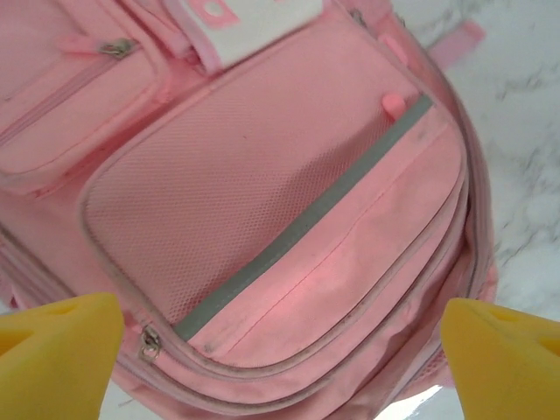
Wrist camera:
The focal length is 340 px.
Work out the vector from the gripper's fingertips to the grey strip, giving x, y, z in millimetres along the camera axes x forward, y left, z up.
(66, 42, -25)
